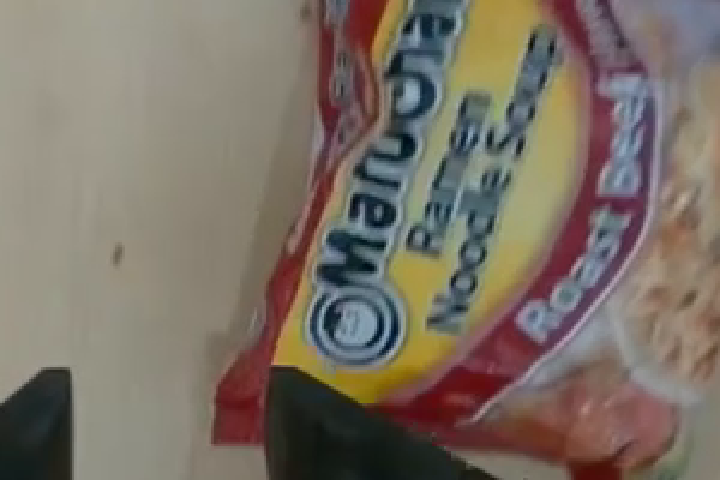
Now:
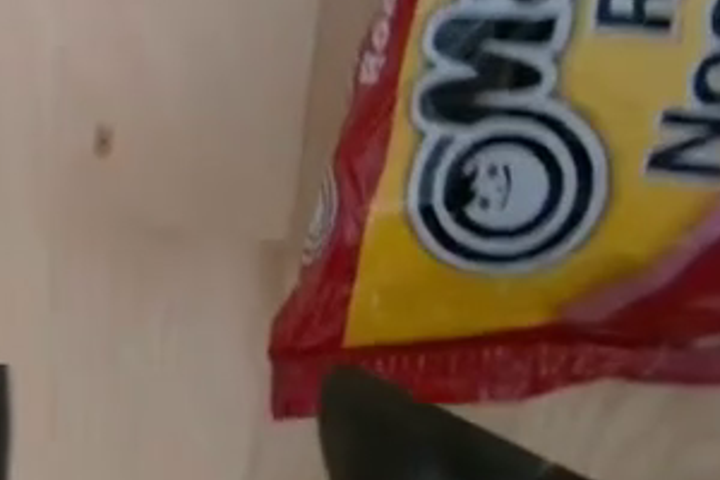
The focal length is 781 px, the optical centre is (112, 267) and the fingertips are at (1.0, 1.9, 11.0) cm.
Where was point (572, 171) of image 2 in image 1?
[389, 320]
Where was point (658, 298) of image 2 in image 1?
[431, 394]
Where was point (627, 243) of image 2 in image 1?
[414, 362]
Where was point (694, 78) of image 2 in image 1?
[450, 281]
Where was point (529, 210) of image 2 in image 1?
[366, 337]
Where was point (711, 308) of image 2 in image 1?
[457, 403]
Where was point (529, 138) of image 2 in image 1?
[369, 299]
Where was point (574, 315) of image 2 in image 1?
[389, 399]
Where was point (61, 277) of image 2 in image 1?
[75, 339]
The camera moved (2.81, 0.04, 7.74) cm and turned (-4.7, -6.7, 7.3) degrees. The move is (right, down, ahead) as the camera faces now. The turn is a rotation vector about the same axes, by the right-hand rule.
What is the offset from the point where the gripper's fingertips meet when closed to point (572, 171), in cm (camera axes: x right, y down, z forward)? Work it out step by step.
Same point in image 1: (389, 320)
Lens distortion: small
With the camera's turn undone = (389, 320) rotated by (4.7, 6.7, -7.3) degrees = (497, 214)
Shift in x = 497 - 572 = -75 px
Pixels from centre = 497 - 112 = 385 px
Depth = (focal length × move right - pixels from centre × move ahead) / shift = (781 × 2.81 - 385 × 7.74) / (-75) = (2194.61 - 2979.9) / (-75) = -785.29 / (-75) = 10.5 cm
Right of the camera = (x - centre x) × depth / focal length = (572 - 112) × 10.5 / 781 = 6.2 cm
Down from the camera = (y - centre y) × depth / focal length = (171 - 267) × 10.5 / 781 = -1.3 cm
From the fingertips = (right, down, depth) - fingertips = (6.2, -1.3, 10.5) - (1.0, 1.9, 11.0) = (5.2, -3.2, -0.5) cm
Between the fingers? no
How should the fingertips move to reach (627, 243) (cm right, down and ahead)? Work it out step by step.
Same point in image 1: (414, 362)
Lens distortion: small
With the camera's turn undone = (414, 362) rotated by (4.7, 6.7, -7.3) degrees = (529, 254)
Shift in x = 529 - 627 = -98 px
Pixels from centre = 529 - 112 = 417 px
Depth = (focal length × move right - pixels from centre × move ahead) / shift = (781 × 2.81 - 417 × 7.74) / (-98) = (2194.61 - 3227.58) / (-98) = -1032.97 / (-98) = 10.5 cm
Right of the camera = (x - centre x) × depth / focal length = (627 - 112) × 10.5 / 781 = 6.9 cm
Down from the camera = (y - centre y) × depth / focal length = (243 - 267) × 10.5 / 781 = -0.3 cm
From the fingertips = (right, down, depth) - fingertips = (6.9, -0.3, 10.5) - (1.0, 1.9, 11.0) = (5.9, -2.2, -0.5) cm
Between the fingers? no
